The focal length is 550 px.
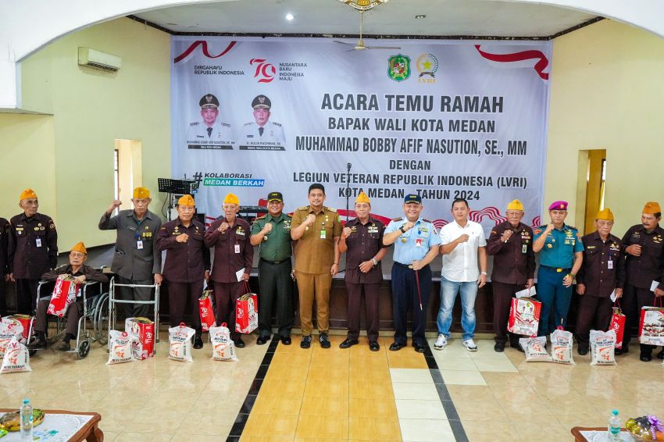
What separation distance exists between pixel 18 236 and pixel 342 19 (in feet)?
18.9

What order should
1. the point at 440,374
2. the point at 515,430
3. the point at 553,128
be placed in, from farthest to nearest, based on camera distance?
the point at 553,128
the point at 440,374
the point at 515,430

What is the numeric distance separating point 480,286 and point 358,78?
17.2 feet

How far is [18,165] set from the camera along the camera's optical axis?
7277mm

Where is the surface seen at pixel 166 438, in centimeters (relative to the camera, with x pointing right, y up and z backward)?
(-108, -142, -361)

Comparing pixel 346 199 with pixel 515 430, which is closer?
pixel 515 430

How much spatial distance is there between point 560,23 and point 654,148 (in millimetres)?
2795

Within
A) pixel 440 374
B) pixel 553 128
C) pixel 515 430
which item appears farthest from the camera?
pixel 553 128

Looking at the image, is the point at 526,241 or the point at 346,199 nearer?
the point at 526,241

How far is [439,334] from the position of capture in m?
5.57

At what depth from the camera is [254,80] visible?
31.5 feet

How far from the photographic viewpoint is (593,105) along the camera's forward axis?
8.44 meters

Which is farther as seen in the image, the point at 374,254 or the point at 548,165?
the point at 548,165

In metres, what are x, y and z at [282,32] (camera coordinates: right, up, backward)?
(-0.85, 3.25, -9.52)

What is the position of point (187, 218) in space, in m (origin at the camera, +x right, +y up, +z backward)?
(-1.40, 0.03, -5.34)

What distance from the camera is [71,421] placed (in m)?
2.94

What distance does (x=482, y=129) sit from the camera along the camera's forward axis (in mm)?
9594

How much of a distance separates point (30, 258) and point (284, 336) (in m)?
2.63

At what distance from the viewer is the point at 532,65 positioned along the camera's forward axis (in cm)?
952

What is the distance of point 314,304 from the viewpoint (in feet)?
18.9

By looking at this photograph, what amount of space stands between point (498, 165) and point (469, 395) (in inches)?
237

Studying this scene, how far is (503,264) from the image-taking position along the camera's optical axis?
5418mm

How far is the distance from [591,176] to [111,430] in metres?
8.27
